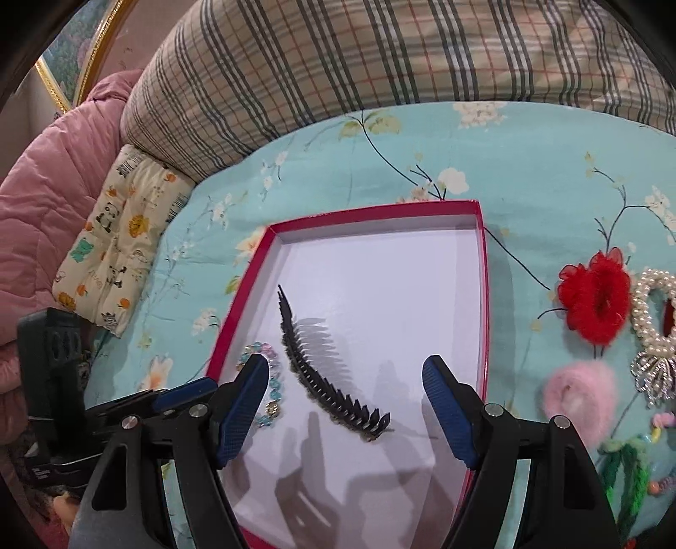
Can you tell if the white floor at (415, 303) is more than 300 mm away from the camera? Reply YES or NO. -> NO
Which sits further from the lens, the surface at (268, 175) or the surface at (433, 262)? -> the surface at (268, 175)
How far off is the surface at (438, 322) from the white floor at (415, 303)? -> 23 mm
